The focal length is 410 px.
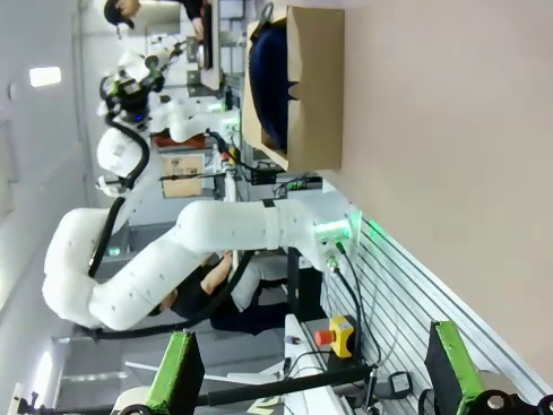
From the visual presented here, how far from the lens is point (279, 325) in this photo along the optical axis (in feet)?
10.416

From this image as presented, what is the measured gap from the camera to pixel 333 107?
59.0 cm

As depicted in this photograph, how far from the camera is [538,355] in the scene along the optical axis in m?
0.259

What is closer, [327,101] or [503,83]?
[503,83]

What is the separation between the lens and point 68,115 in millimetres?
4569

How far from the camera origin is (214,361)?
3.987 metres

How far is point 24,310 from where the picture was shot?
2943 mm

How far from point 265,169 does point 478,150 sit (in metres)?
2.225

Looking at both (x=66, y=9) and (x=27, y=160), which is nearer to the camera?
(x=27, y=160)

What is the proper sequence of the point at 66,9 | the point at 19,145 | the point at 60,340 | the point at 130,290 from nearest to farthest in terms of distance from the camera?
the point at 130,290, the point at 19,145, the point at 60,340, the point at 66,9

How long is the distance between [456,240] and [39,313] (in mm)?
3818

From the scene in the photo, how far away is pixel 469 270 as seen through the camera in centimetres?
34.4

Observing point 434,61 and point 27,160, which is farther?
point 27,160

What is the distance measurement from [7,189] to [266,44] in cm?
301.9

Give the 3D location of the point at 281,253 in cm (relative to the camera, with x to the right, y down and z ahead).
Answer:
(3.2, 33.8, 299.1)

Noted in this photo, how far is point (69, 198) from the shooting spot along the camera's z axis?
14.717ft

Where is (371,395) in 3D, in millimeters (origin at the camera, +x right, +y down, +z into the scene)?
(200, 395, 790)

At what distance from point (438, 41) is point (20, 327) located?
353.3 centimetres

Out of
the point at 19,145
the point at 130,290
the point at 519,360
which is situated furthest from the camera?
the point at 19,145

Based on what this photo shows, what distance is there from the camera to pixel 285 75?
2.145 feet

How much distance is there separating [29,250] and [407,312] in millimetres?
3479

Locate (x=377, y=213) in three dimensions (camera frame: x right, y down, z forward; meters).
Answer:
(0.130, 0.007, 0.523)

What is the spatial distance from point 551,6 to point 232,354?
4286mm
